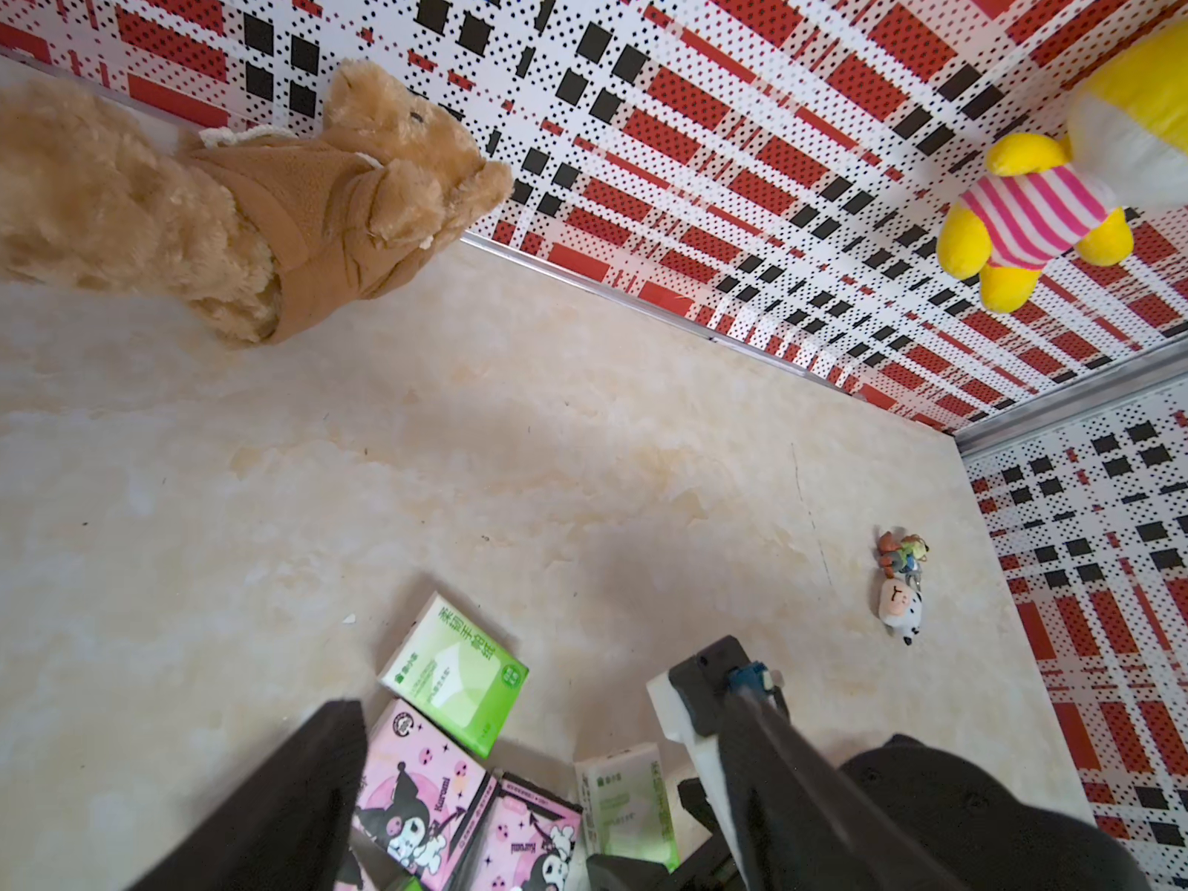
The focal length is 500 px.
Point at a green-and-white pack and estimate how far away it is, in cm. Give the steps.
Position in the image: (452, 673)
Edges: (406, 635), (508, 714)
Size in pixels = √((508 - 406)² + (714 - 635)²) = 129 px
Actual size ≈ 7.3 cm
Distance from the camera = focal length · actual size / size in pixels = 500 · 7.3 / 129 = 28.3 cm
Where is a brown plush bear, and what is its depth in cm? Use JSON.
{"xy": [274, 227], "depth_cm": 26.3}
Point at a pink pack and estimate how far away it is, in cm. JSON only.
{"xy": [427, 790], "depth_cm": 26.0}
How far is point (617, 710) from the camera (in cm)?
34.9
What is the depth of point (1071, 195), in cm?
35.7
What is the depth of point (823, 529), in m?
0.53
